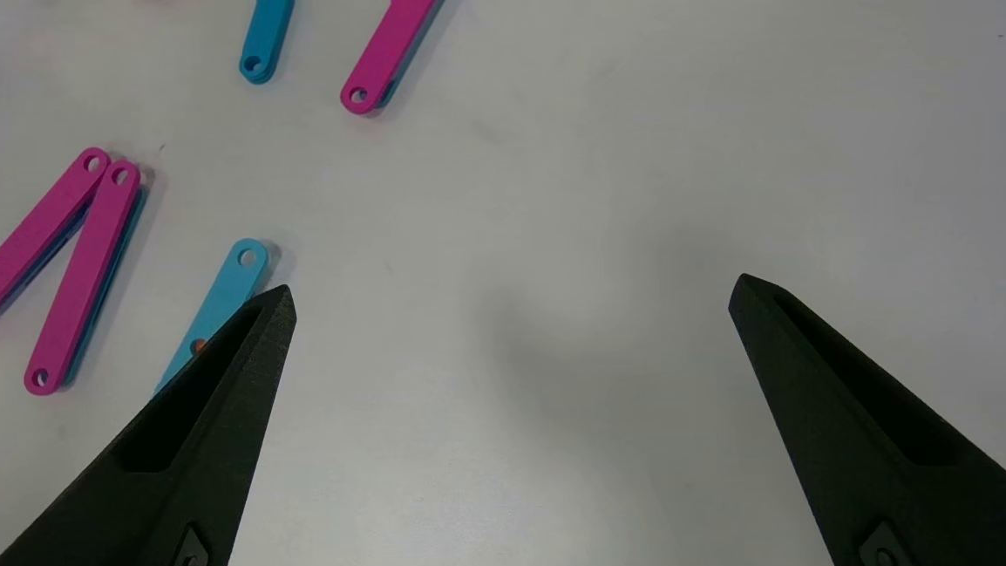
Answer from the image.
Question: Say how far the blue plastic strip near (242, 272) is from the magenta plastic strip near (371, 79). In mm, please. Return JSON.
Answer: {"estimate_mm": 117}

